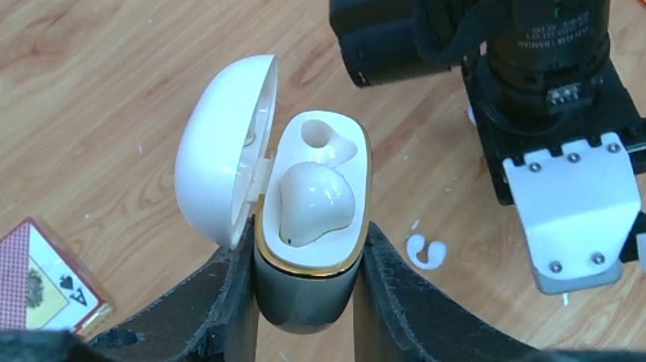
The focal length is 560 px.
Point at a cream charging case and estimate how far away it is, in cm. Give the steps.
Position in the image: (298, 188)
Endpoints: (205, 90), (355, 273)
Apparent span = √((355 − 205)² + (273 − 90)²) = 237 px
Real span ≈ 4.7 cm
Distance from the camera = focal length × real span / apparent span = 560 × 4.7 / 237 = 11.1 cm
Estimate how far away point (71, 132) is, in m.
0.444
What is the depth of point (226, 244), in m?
0.110
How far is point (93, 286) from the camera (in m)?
0.392
